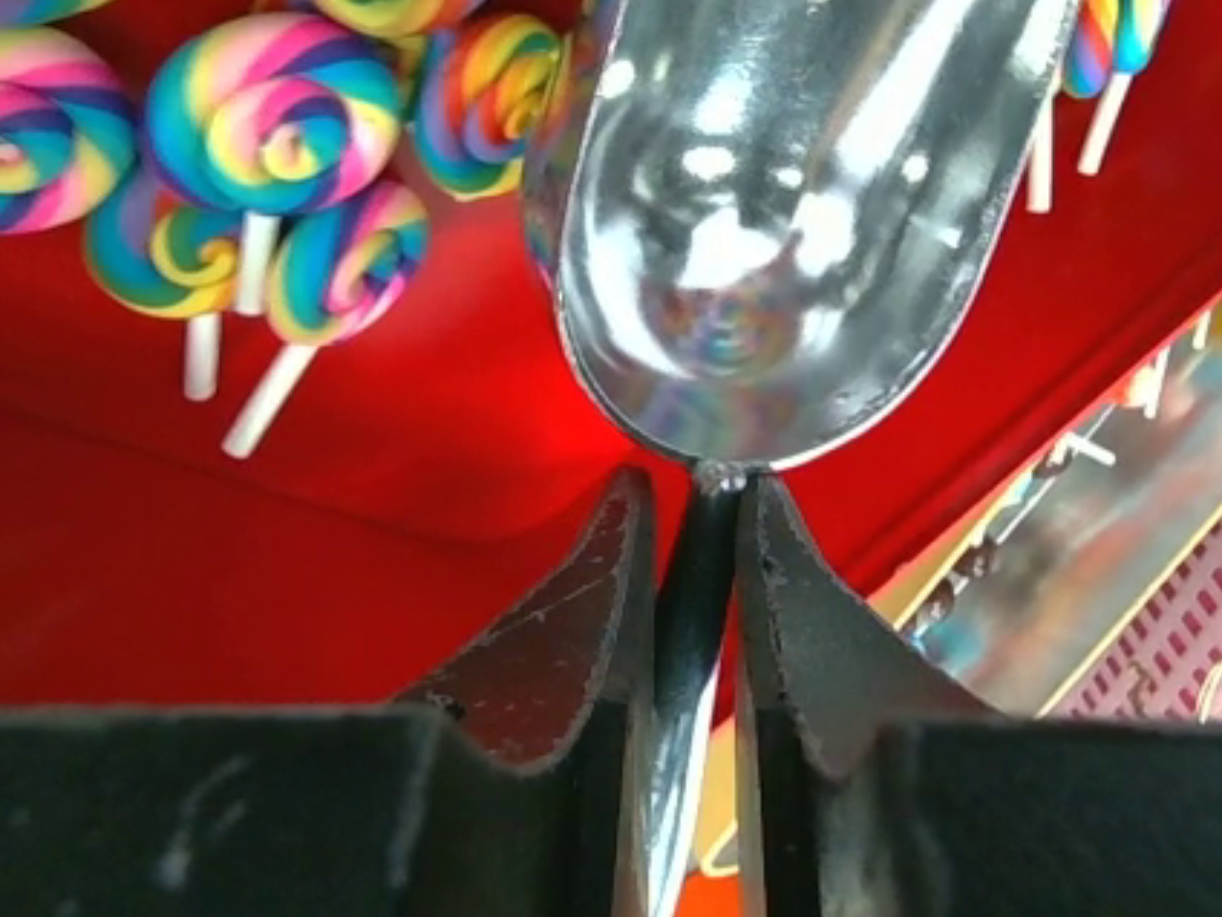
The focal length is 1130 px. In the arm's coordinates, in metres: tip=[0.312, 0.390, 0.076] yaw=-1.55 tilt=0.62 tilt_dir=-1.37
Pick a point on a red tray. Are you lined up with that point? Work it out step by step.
Red tray: pixel (70, 514)
Going straight down, the gripper lands at: (516, 283)
Error right in the picture ~ -0.069 m
Error up in the picture ~ -0.003 m
Picture right, in the arm's axes = (cos(yaw), sin(yaw)) = (cos(-1.55), sin(-1.55)) = (0.021, -1.000)
Picture up, in the arm's axes = (-sin(yaw), cos(yaw)) = (1.000, 0.021)
Move = error right * picture right + error up * picture up = -0.069 * (0.021, -1.000) + (-0.003) * (1.000, 0.021) = (-0.004, 0.069) m
Goal = tip + move = (0.312, 0.390) + (-0.004, 0.069) = (0.308, 0.459) m
Distance to move = sqrt((-0.004)**2 + 0.069**2) = 0.069 m
Lined up (within 0.02 m)? 0.069 >= 0.02, so no
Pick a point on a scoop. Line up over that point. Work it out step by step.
Scoop: pixel (773, 183)
Going straight down, the gripper lands at: (516, 283)
Error right in the picture ~ 0.012 m
Error up in the picture ~ 0.045 m
Picture right, in the arm's axes = (cos(yaw), sin(yaw)) = (cos(-1.55), sin(-1.55)) = (0.021, -1.000)
Picture up, in the arm's axes = (-sin(yaw), cos(yaw)) = (1.000, 0.021)
Move = error right * picture right + error up * picture up = 0.012 * (0.021, -1.000) + 0.045 * (1.000, 0.021) = (0.045, -0.011) m
Goal = tip + move = (0.312, 0.390) + (0.045, -0.011) = (0.357, 0.379) m
Distance to move = sqrt(0.045**2 + (-0.011)**2) = 0.046 m
Lined up to begin with (within 0.02 m)? 0.046 >= 0.02, so no
